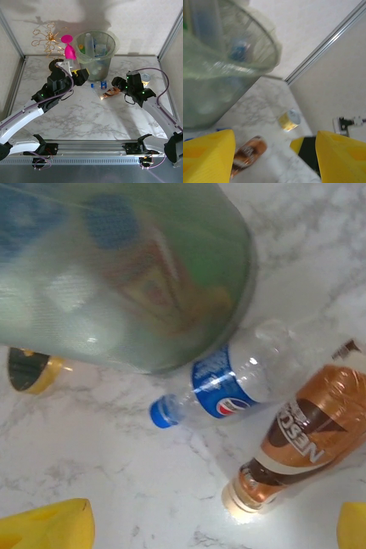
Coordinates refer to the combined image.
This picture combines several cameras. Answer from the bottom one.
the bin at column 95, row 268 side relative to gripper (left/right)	left
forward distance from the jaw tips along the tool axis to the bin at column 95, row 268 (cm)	14.8
